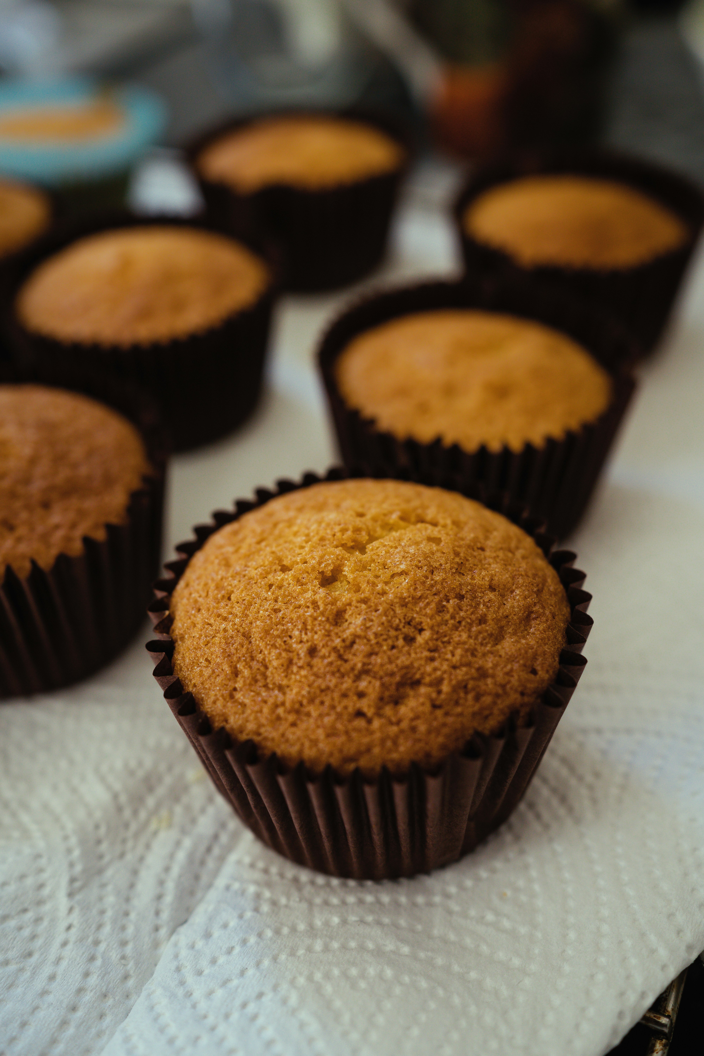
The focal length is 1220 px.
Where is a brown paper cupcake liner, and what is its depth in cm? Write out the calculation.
Position in the image: (387, 799)
Opposite edges: (191, 742), (539, 758)
Size in the image = √((539 - 191)² + (758 - 742)²) = 348 px
Actual size ≈ 5.7 cm
Distance = focal length × actual size / size in the image = 1220 × 5.7 / 348 = 20.0 cm
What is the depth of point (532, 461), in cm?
25.7
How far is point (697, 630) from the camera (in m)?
0.252
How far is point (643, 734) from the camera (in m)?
0.232
